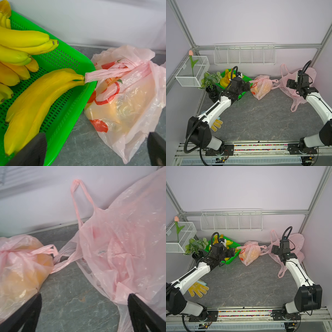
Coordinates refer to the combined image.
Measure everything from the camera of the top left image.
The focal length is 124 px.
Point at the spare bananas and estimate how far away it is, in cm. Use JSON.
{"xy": [40, 104], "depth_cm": 27.3}
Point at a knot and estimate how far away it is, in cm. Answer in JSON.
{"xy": [145, 65], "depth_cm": 28.9}
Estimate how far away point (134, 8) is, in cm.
42.2
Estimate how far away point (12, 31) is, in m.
0.260
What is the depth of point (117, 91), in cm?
27.8
